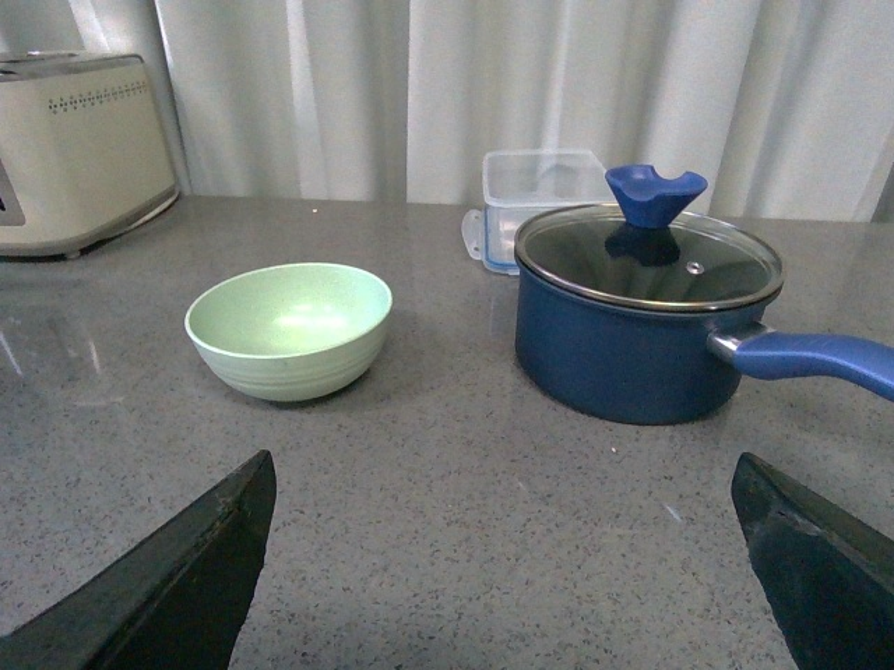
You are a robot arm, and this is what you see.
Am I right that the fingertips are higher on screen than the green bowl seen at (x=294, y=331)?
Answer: no
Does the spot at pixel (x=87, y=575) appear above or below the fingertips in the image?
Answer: below
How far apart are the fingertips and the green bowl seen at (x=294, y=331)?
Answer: 35.0 cm
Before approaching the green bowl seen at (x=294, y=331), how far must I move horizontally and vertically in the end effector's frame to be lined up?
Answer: 12.7 cm to the left; 13.7 cm down
